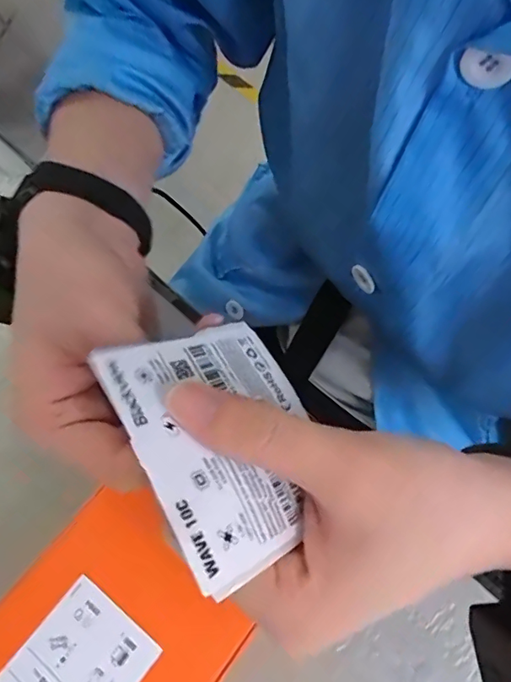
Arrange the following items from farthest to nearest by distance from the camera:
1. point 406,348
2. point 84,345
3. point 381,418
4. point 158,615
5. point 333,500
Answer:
point 381,418 → point 406,348 → point 158,615 → point 84,345 → point 333,500

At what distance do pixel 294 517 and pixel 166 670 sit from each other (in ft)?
0.350

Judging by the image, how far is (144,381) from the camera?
16.0 centimetres

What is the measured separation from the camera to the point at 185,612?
0.219 meters

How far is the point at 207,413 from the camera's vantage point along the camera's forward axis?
156mm

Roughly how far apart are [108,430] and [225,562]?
6.9cm

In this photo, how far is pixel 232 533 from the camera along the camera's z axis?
14.5 cm

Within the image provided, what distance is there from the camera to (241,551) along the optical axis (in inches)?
5.65

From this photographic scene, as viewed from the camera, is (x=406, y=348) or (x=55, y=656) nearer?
(x=55, y=656)

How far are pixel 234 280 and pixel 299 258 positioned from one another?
0.096 metres

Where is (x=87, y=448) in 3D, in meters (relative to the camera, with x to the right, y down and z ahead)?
(-0.060, 0.038, 0.177)

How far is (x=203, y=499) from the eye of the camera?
0.146m

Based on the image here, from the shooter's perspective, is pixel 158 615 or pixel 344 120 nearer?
pixel 158 615

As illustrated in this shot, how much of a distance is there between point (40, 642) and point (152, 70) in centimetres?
31.7

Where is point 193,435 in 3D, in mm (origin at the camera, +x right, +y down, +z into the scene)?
(-19, 29, 153)

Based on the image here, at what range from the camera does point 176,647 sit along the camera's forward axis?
0.213m

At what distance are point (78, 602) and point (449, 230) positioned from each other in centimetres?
24.6

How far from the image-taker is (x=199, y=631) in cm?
21.5

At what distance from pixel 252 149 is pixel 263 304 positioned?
41.1 centimetres

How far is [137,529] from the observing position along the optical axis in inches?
9.09

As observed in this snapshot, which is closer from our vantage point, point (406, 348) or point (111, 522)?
point (111, 522)

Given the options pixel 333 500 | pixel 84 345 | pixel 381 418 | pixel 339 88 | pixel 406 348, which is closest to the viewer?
pixel 333 500

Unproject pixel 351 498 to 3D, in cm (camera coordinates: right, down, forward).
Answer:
(2.9, 4.8, 15.0)
